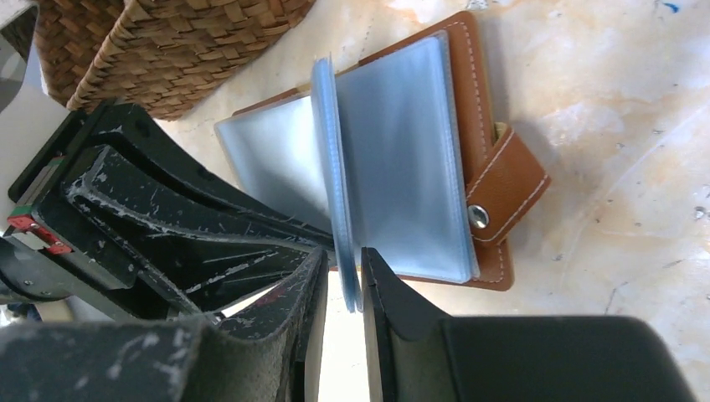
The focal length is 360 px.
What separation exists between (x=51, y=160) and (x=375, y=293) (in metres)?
0.126

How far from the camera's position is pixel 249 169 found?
0.659 feet

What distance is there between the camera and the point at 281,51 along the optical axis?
20.8 centimetres

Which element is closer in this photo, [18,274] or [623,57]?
[623,57]

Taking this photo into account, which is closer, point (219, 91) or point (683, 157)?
point (683, 157)

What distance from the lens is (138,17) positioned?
155 millimetres

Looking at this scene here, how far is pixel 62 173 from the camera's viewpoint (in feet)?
0.397

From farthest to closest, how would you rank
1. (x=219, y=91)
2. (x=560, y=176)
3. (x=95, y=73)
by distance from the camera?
(x=219, y=91) > (x=95, y=73) > (x=560, y=176)

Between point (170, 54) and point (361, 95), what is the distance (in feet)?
0.384

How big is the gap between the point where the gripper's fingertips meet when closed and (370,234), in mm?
13

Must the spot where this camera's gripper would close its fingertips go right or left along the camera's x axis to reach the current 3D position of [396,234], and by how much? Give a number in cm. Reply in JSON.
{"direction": "right", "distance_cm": 2.0}

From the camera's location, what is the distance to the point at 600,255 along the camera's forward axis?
126 millimetres

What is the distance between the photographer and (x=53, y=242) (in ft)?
0.396

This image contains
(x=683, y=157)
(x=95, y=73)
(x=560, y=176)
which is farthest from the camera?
(x=95, y=73)

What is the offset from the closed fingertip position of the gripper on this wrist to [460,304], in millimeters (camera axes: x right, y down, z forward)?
(52, 26, 16)

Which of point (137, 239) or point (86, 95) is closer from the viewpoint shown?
point (137, 239)

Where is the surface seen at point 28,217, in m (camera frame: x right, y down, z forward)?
(-0.102, 0.004, 0.112)

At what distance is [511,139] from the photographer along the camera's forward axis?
4.83 inches

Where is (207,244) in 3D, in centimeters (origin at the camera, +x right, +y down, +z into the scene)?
(-6.9, 1.9, 16.9)

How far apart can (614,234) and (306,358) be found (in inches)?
4.30

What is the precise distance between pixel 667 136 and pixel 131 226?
7.45 inches

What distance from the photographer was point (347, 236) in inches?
5.72

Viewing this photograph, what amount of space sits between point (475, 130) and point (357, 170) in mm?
49

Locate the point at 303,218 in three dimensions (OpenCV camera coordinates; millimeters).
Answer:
(-28, 8, 196)

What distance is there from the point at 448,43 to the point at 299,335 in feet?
0.355

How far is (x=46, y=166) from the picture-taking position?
0.128m

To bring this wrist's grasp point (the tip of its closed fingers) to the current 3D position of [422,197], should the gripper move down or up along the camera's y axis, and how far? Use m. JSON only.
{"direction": "up", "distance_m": 0.023}
